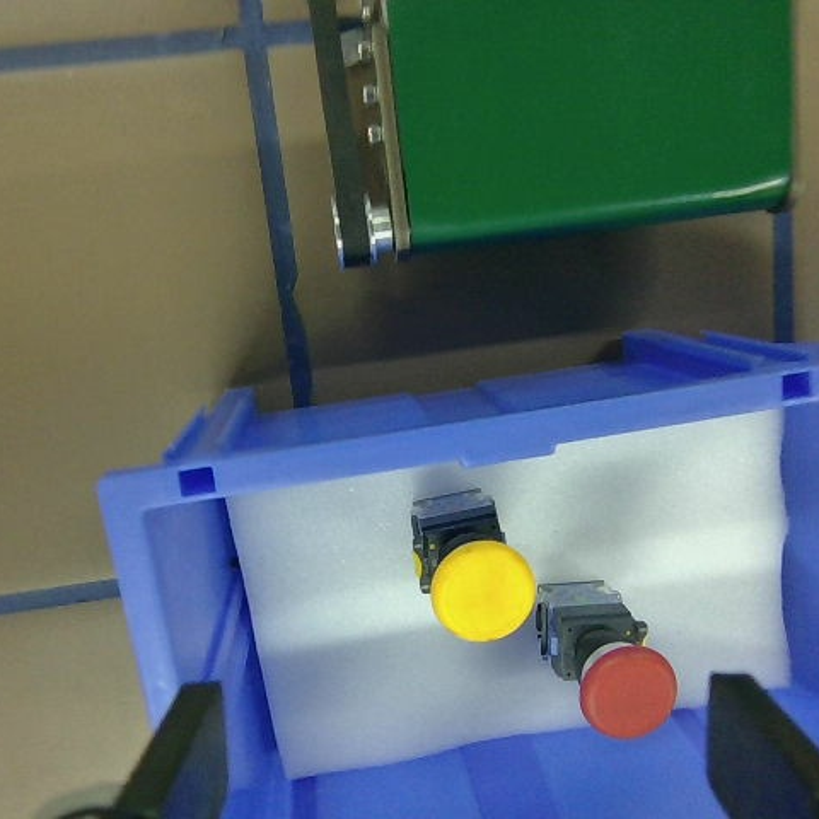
the red button located at 628,690 left/right of gripper: Right.
the yellow button located at 485,584 forward separation from the fingertips along the tool axis: 5 inches.
the yellow button located at 485,584 left or right of hand: Right.
